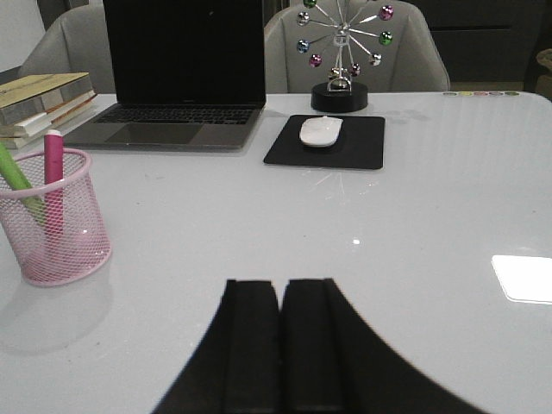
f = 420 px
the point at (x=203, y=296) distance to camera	14.4 inches.
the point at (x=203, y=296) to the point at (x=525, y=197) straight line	14.7 inches.
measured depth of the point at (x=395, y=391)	2.7 inches.
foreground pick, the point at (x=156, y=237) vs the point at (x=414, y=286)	The point at (x=414, y=286).
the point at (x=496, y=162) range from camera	22.1 inches.
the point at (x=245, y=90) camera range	31.6 inches.
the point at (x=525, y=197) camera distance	19.1 inches.
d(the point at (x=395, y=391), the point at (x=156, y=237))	16.0 inches.
